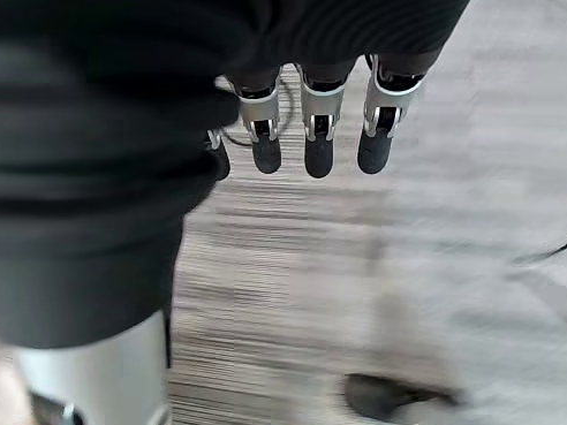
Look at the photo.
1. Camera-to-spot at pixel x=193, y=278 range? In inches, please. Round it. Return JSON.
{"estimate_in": 25}
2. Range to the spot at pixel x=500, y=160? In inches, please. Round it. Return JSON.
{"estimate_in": 23}
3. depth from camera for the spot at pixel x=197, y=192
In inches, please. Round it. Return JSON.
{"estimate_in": 3}
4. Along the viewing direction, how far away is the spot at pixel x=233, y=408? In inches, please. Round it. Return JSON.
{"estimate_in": 23}
